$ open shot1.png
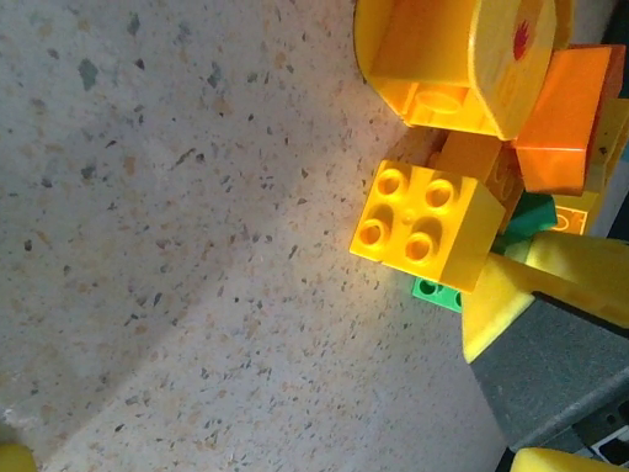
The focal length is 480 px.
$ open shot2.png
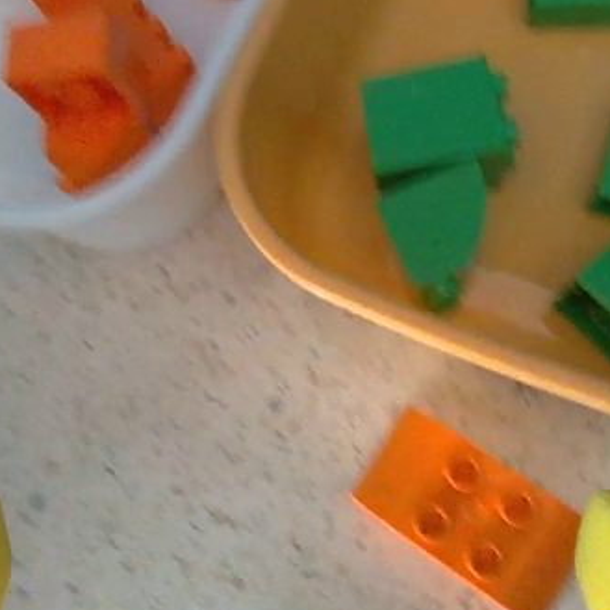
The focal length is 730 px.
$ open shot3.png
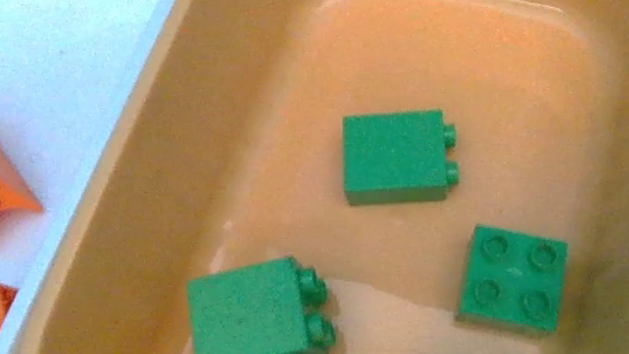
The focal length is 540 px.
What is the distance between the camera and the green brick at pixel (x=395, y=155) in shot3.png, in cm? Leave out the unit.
20.2
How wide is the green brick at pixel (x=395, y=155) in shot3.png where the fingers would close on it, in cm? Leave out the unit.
3.8
